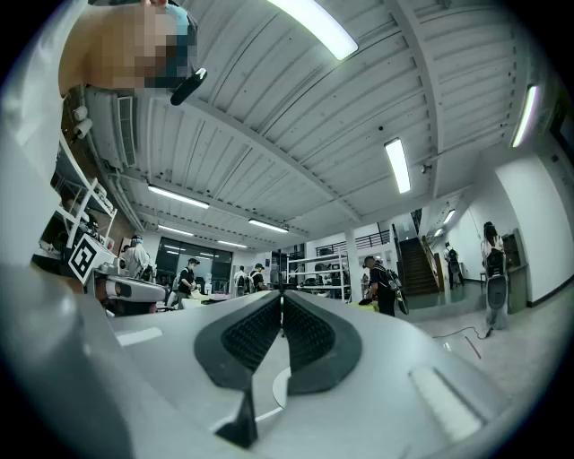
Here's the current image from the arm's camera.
> Please report the distance between the lens and pixel x=234, y=239. In m, please.
around 5.36 meters
> Seen from the camera, which is farther off, pixel x=369, y=113 or pixel x=207, y=182?
pixel x=207, y=182
> In terms of distance to the camera, which is greater: pixel x=327, y=273 or pixel x=326, y=124?
pixel x=327, y=273
> Does pixel x=334, y=195 lie beyond 5 meters of the camera? Answer yes or no.
no
> what is distance of pixel x=178, y=265 to the camera
In m, please.
around 4.87 meters
